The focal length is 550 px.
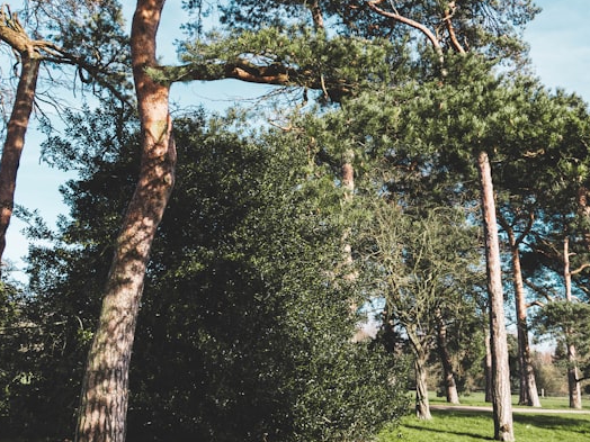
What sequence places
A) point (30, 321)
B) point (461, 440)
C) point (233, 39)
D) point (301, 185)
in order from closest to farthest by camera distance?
point (233, 39)
point (301, 185)
point (30, 321)
point (461, 440)

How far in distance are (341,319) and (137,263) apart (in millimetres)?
4590

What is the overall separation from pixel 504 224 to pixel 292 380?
765 inches

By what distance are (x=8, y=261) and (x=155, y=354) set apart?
15.5ft

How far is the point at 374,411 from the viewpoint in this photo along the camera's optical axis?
10951 mm

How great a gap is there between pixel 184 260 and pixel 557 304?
13.5 metres

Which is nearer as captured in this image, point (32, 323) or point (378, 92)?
point (378, 92)

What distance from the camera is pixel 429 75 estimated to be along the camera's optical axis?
29.1 feet

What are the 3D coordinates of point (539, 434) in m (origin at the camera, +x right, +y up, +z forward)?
(6.74, -5.84, 14.84)

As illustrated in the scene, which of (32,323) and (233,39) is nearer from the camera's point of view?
(233,39)

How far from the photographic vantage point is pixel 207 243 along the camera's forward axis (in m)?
11.0

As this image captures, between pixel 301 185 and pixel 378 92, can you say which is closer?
pixel 378 92

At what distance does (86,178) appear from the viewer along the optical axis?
11.8 metres

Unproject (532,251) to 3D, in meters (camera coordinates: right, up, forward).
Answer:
(13.29, -1.71, 29.43)

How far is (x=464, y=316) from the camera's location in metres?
22.2

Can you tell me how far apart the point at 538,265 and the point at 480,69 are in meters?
26.6

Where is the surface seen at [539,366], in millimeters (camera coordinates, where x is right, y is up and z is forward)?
(23321, -13752, 50791)

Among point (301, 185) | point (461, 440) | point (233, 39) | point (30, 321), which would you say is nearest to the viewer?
point (233, 39)

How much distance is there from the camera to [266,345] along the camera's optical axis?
10.4m

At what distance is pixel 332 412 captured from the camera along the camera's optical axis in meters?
10.5

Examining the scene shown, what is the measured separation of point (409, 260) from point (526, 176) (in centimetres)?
989

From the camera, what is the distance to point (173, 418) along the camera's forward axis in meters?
10.5

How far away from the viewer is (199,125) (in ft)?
38.4
